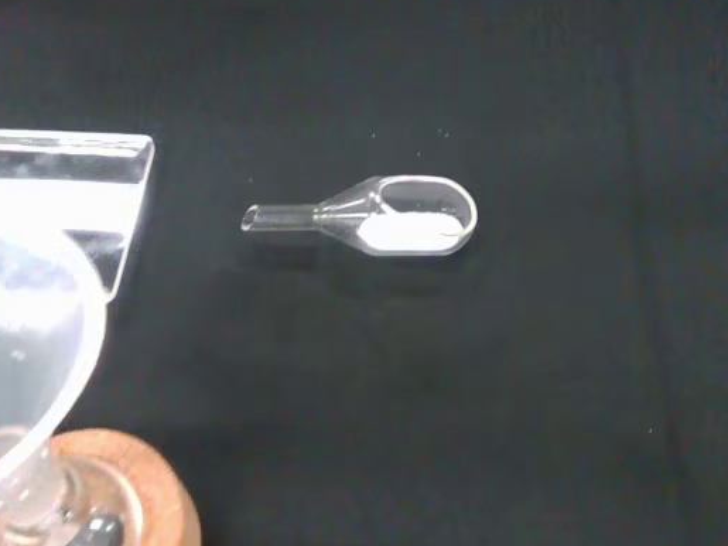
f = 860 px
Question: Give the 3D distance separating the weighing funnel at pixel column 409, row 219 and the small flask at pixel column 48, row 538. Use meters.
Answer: 0.200

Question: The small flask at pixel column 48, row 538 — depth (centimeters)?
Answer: 28.5

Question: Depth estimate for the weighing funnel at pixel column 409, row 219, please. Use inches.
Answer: 15.5

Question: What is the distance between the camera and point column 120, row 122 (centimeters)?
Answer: 44.9

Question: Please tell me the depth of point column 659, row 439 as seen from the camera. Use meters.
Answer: 0.343

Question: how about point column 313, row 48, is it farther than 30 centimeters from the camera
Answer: Yes

